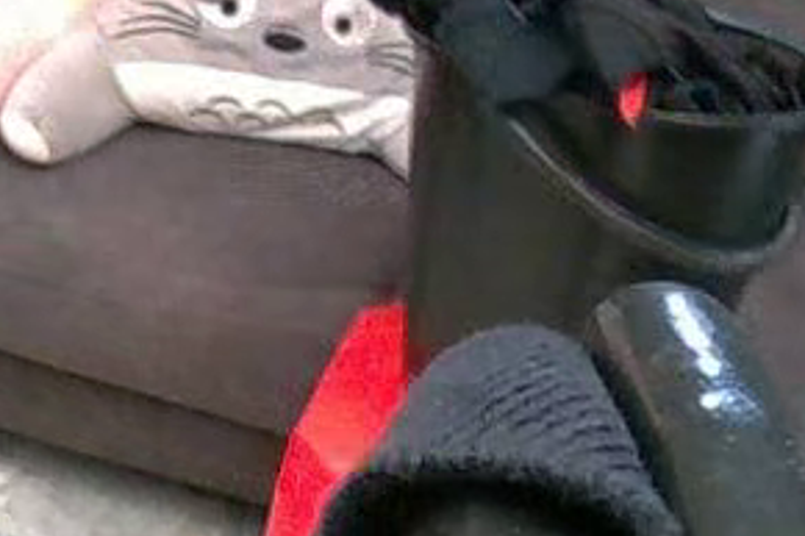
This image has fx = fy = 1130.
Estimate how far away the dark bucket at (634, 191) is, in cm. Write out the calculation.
Actual span: about 26.1 cm
Opposite edges: (413, 203), (801, 183)
Apparent span = sqrt((801 - 413)^2 + (203 - 183)^2) = 389 px
Distance = focal length * actual span / apparent span = 1130 * 26.1 / 389 = 75.8 cm
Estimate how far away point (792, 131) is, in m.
0.668
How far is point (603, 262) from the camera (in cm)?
71.3
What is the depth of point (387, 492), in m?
0.066
